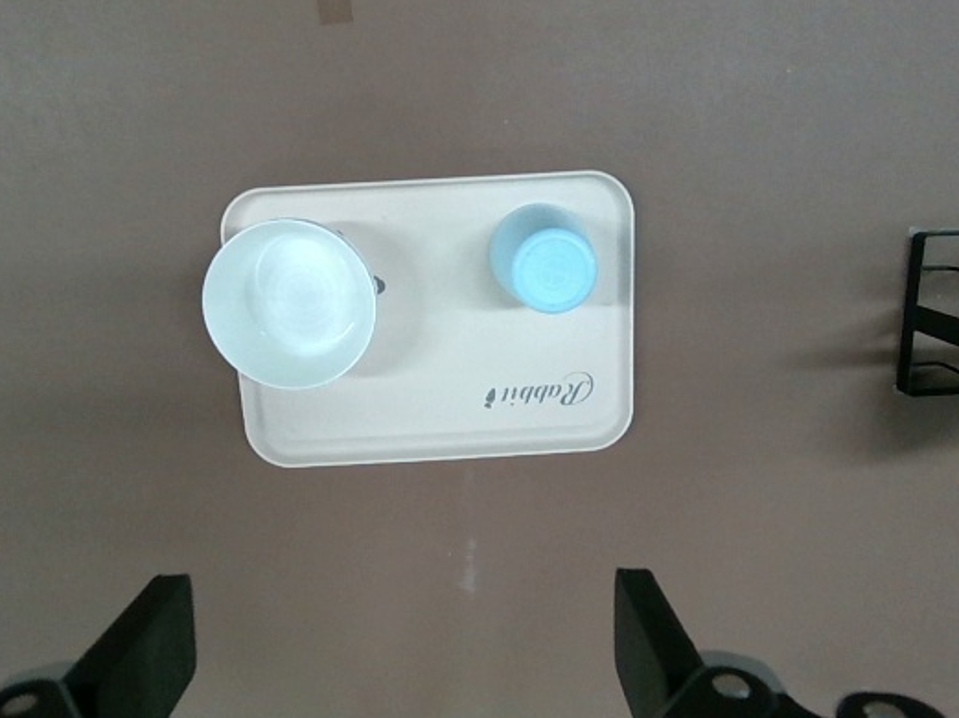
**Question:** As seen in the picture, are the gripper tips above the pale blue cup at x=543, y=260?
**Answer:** no

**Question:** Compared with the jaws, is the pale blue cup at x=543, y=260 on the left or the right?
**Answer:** right

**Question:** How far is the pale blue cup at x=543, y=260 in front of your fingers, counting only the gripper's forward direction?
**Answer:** 29.6 cm

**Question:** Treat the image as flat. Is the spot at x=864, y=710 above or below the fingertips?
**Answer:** below

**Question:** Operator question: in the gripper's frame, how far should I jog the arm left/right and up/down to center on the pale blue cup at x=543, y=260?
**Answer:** right 6.7 cm, up 7.1 cm

